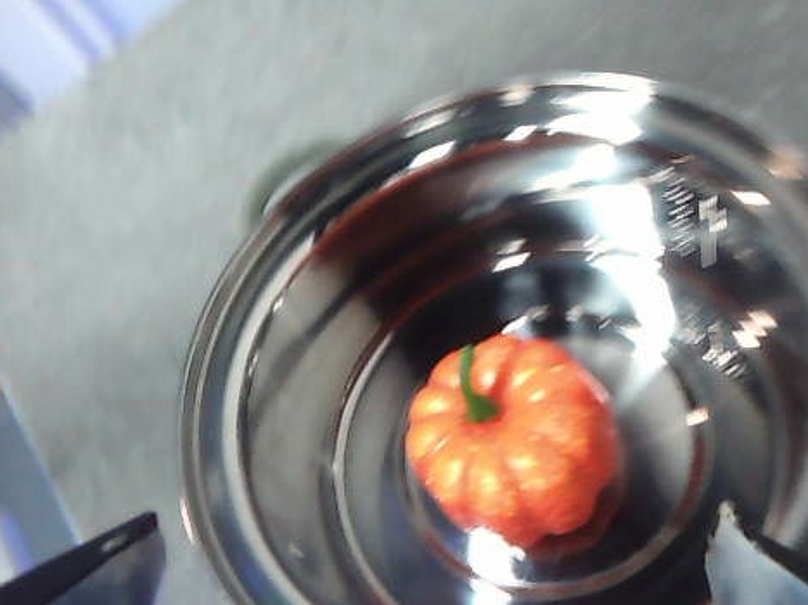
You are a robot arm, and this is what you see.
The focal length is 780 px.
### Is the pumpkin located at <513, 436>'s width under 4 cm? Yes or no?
No.

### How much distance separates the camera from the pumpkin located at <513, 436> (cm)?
27

